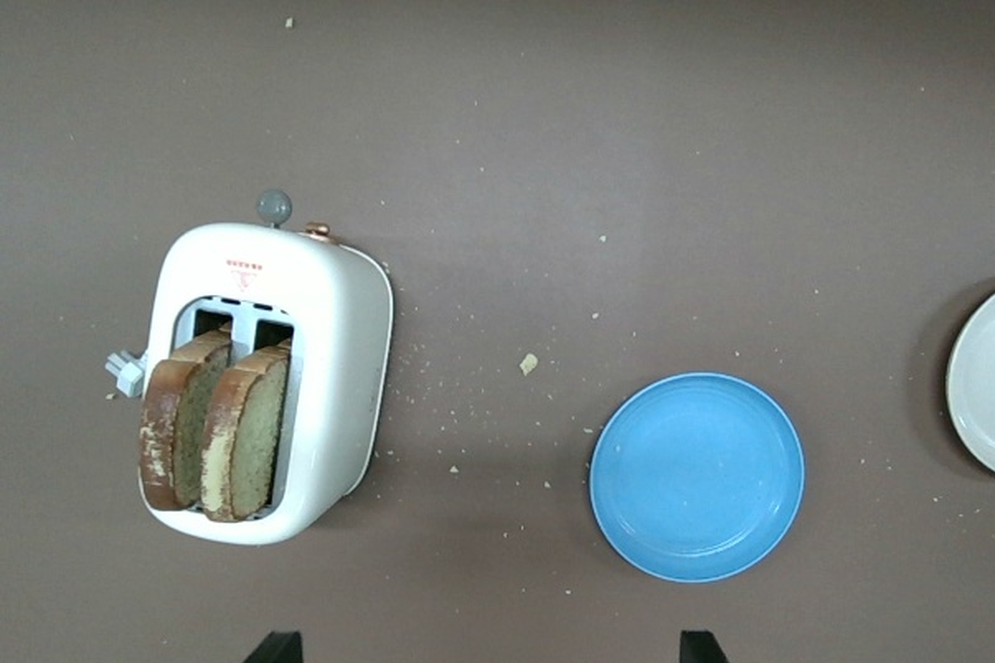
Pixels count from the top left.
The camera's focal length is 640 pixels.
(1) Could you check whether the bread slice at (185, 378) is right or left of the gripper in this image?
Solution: left
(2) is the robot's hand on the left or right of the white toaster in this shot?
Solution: right
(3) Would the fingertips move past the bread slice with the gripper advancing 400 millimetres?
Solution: Yes
